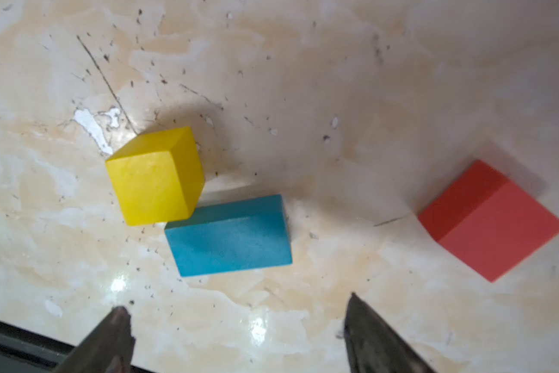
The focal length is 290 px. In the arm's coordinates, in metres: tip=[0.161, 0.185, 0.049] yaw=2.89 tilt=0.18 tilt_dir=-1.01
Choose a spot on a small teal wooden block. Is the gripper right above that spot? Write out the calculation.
Small teal wooden block: pixel (230, 236)
Going straight down, the gripper lands at: (250, 265)
Gap right in the picture ≈ -0.009 m
Gap up in the picture ≈ 0.013 m
Picture right, in the arm's axes = (cos(yaw), sin(yaw)) = (cos(2.89), sin(2.89)) = (-0.969, 0.249)
Picture up, in the arm's axes = (-sin(yaw), cos(yaw)) = (-0.249, -0.969)
Move = gap right × picture right + gap up × picture up = -0.009 × (-0.969, 0.249) + 0.013 × (-0.249, -0.969) = (0.005, -0.015) m
Target = tip + move = (0.161, 0.185) + (0.005, -0.015) = (0.166, 0.170) m
Distance to move = √(0.005² + (-0.015)²) = 0.016 m
Lined up (within 0.02 m)? 0.016 < 0.02, so yes
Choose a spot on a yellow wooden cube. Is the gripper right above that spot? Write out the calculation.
Yellow wooden cube: pixel (154, 175)
Going straight down, the gripper lands at: (250, 265)
Gap right in the picture ≈ -0.032 m
Gap up in the picture ≈ 0.041 m
Picture right, in the arm's axes = (cos(yaw), sin(yaw)) = (cos(2.89), sin(2.89)) = (-0.969, 0.249)
Picture up, in the arm's axes = (-sin(yaw), cos(yaw)) = (-0.249, -0.969)
Move = gap right × picture right + gap up × picture up = -0.032 × (-0.969, 0.249) + 0.041 × (-0.249, -0.969) = (0.021, -0.048) m
Target = tip + move = (0.161, 0.185) + (0.021, -0.048) = (0.182, 0.137) m
Distance to move = √(0.021² + (-0.048)²) = 0.052 m
Lined up (within 0.02 m)? 0.052 ≥ 0.02, so no
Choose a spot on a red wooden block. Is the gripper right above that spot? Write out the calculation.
Red wooden block: pixel (490, 220)
Going straight down, the gripper lands at: (250, 265)
Gap right in the picture ≈ 0.083 m
Gap up in the picture ≈ 0.028 m
Picture right, in the arm's axes = (cos(yaw), sin(yaw)) = (cos(2.89), sin(2.89)) = (-0.969, 0.249)
Picture up, in the arm's axes = (-sin(yaw), cos(yaw)) = (-0.249, -0.969)
Move = gap right × picture right + gap up × picture up = 0.083 × (-0.969, 0.249) + 0.028 × (-0.249, -0.969) = (-0.087, -0.006) m
Target = tip + move = (0.161, 0.185) + (-0.087, -0.006) = (0.074, 0.179) m
Distance to move = √((-0.087)² + (-0.006)²) = 0.087 m
Lined up (within 0.02 m)? 0.087 ≥ 0.02, so no
